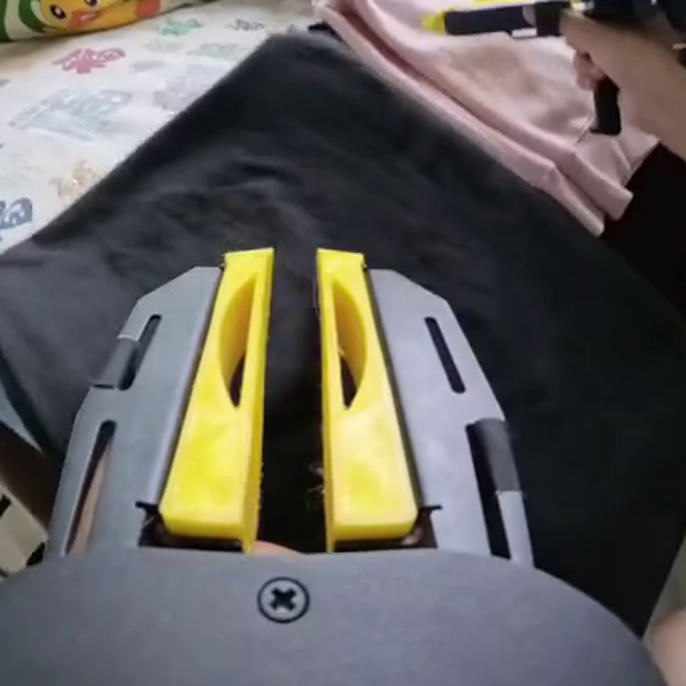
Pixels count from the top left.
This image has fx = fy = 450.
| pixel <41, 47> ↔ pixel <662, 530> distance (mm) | 1130 |
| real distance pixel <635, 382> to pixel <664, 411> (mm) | 23 |
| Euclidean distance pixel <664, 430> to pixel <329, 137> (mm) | 247 |
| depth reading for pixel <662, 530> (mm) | 182 |
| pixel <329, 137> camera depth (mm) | 246 |
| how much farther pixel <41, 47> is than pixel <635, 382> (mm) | 439 |
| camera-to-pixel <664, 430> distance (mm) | 204 |
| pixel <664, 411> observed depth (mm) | 209 |
